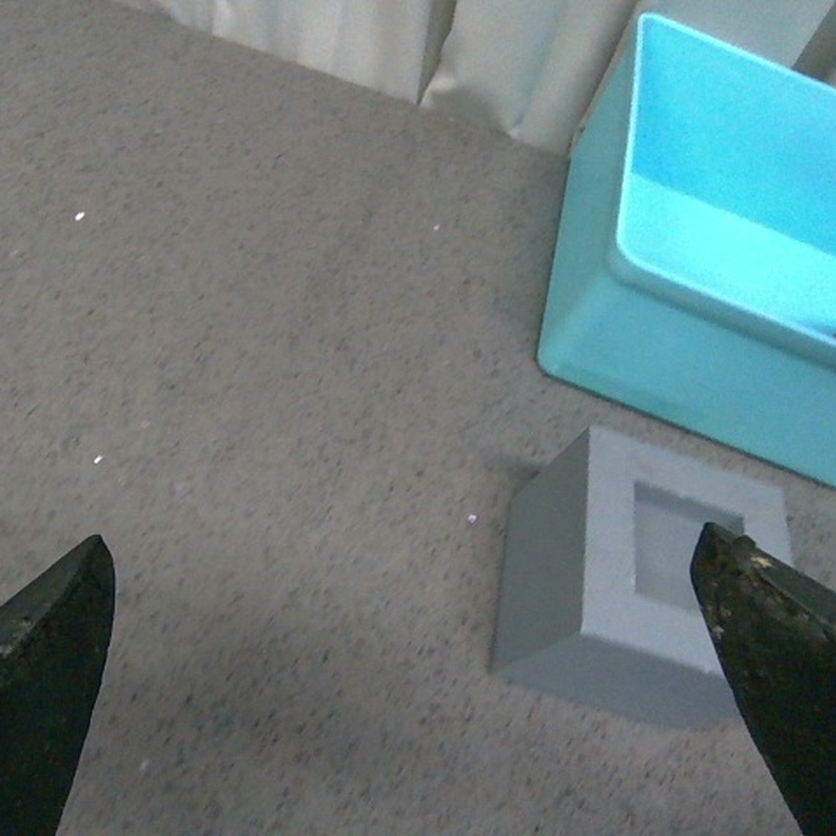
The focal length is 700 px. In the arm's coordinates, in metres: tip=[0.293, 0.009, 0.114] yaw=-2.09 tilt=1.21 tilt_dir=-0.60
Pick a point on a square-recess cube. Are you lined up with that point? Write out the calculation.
Square-recess cube: at (600, 619)
Going straight down, the gripper lands at: (232, 819)
Gap right in the picture ≈ 0.117 m
Gap up in the picture ≈ 0.054 m
Picture right, in the arm's axes = (cos(yaw), sin(yaw)) = (cos(-2.09), sin(-2.09)) = (-0.496, -0.868)
Picture up, in the arm's axes = (-sin(yaw), cos(yaw)) = (0.868, -0.496)
Move = gap right × picture right + gap up × picture up = 0.117 × (-0.496, -0.868) + 0.054 × (0.868, -0.496) = (-0.011, -0.128) m
Goal = tip + move = (0.293, 0.009) + (-0.011, -0.128) = (0.282, -0.119) m
Length of the move = √((-0.011)² + (-0.128)²) = 0.128 m
Lined up (within 0.02 m)? 0.128 ≥ 0.02, so no
